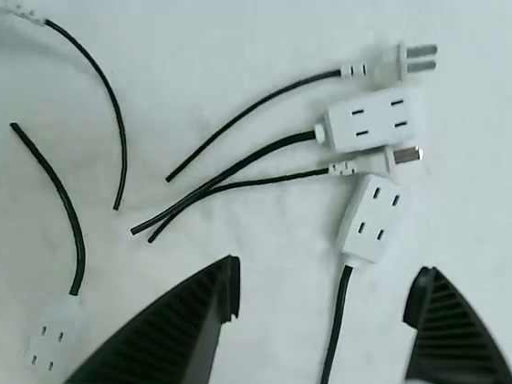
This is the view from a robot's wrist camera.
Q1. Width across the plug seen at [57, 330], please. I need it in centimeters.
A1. 3.1

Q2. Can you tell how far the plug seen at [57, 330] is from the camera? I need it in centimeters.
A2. 29.2

